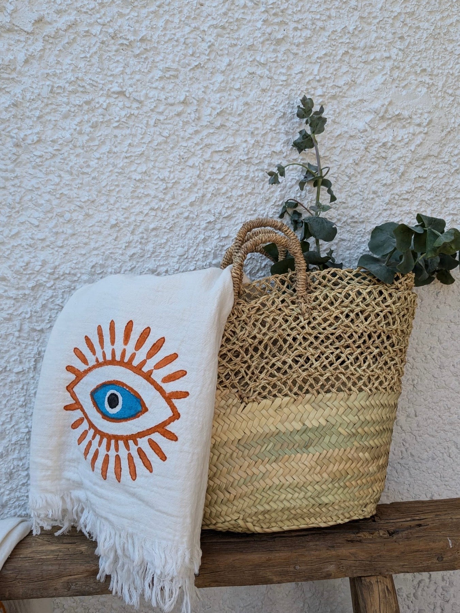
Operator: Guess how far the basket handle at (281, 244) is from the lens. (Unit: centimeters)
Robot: approx. 82.5 centimeters
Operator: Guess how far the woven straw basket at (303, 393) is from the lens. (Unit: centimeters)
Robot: approx. 80.8 centimeters
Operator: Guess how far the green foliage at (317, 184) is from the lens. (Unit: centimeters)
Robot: approx. 91.4 centimeters
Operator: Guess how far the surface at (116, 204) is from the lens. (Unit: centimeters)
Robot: approx. 91.5 centimeters
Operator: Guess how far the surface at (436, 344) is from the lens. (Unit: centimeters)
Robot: approx. 99.3 centimeters
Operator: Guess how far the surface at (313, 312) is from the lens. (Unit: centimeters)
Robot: approx. 81.2 centimeters
